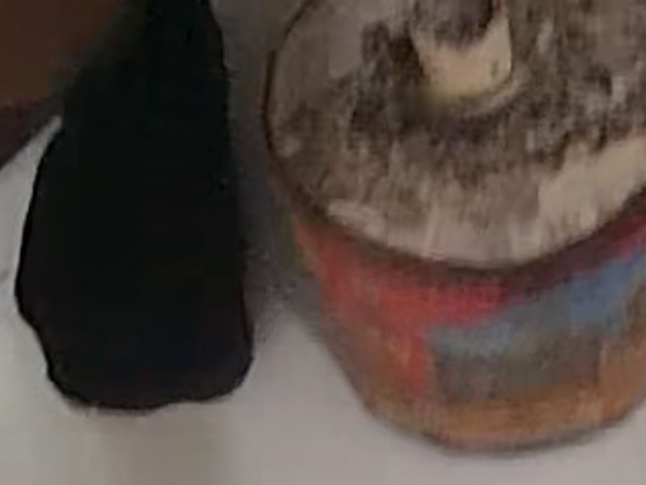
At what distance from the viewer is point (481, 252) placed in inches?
14.26

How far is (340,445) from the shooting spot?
1.631 ft

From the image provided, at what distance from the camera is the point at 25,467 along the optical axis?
20.29 inches

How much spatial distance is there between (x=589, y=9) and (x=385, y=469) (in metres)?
0.20

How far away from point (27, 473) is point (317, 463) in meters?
0.12

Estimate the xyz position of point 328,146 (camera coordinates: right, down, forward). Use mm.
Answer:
(2, -31, 392)

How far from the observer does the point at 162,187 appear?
0.57 meters

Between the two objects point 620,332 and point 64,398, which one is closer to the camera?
point 620,332

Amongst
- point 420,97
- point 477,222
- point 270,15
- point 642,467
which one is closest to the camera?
point 477,222

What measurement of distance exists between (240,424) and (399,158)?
0.17 m

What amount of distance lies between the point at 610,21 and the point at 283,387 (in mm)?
210

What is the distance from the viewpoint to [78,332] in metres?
0.55

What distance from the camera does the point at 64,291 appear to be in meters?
0.55

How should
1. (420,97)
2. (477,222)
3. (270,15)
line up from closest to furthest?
(477,222) < (420,97) < (270,15)

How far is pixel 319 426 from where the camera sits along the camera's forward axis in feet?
1.65

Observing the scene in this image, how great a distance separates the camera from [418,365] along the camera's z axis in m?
0.42

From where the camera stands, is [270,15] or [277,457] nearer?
[277,457]

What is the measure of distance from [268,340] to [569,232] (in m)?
0.19

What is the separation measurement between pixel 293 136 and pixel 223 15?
19.6 centimetres

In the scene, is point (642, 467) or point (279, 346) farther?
point (279, 346)

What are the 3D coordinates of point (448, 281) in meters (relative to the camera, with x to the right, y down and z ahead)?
(0.039, 0.012, 0.369)

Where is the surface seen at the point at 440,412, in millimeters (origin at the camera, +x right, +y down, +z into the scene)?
(44, 64, 447)

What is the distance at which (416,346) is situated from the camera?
415mm
